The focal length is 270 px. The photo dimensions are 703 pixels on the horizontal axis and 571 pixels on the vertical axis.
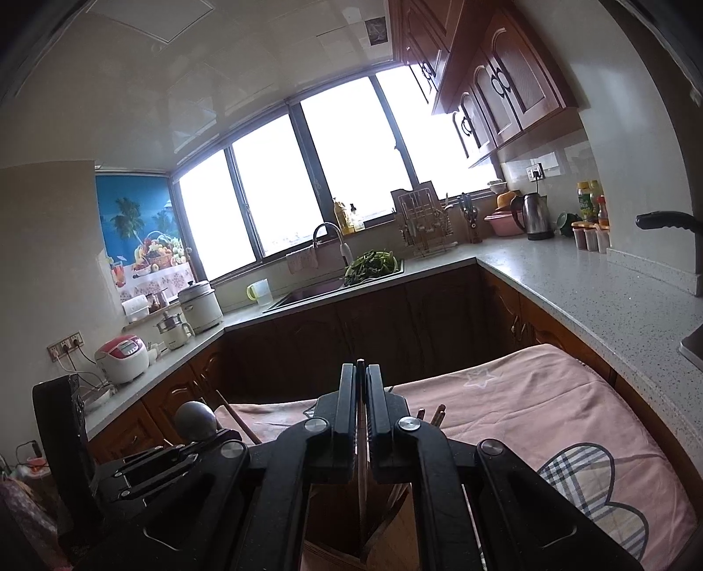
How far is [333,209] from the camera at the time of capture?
188.7cm

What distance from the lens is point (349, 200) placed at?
6.104 feet

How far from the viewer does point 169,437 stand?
2.853 feet

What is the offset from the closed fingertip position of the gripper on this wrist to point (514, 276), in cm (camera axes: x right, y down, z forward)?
(47.6, -11.4, 59.0)

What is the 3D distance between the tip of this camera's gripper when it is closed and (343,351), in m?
1.255

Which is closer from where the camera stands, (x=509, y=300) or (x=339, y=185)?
(x=509, y=300)

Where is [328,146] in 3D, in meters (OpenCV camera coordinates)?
(-0.211, -1.154, 1.780)

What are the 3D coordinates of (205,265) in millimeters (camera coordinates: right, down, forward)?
(-1398, -329, 2211)

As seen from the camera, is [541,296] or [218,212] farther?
[218,212]

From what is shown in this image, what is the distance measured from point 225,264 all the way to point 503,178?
7.713ft

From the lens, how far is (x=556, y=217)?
3.400ft

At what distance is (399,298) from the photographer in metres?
1.238

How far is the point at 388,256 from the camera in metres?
1.453

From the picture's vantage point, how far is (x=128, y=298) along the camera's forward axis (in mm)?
1395

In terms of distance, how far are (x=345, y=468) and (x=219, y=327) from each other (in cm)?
170.8

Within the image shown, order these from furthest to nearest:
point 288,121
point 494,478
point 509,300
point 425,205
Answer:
1. point 288,121
2. point 425,205
3. point 509,300
4. point 494,478

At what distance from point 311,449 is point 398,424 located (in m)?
0.028

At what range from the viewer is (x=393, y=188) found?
1.785 meters

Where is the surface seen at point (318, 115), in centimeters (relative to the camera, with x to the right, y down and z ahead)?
(-29.5, -142.9, 171.2)

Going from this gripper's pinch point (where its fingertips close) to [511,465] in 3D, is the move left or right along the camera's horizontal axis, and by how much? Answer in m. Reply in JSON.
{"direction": "right", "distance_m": 0.042}

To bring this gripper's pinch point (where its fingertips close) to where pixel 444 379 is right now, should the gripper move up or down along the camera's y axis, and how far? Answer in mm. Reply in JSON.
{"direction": "down", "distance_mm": 110}

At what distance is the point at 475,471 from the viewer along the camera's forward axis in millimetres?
61

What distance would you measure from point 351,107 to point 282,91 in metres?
0.547

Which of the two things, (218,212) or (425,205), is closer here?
(425,205)

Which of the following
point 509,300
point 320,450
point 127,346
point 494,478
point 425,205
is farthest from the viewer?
point 425,205

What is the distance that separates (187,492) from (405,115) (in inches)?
84.81

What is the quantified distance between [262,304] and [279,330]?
422 millimetres
